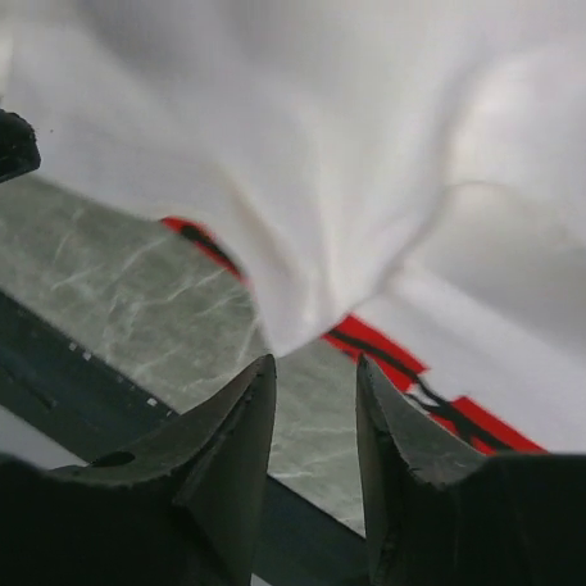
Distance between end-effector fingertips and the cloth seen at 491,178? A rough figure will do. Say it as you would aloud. one hundred millimetres
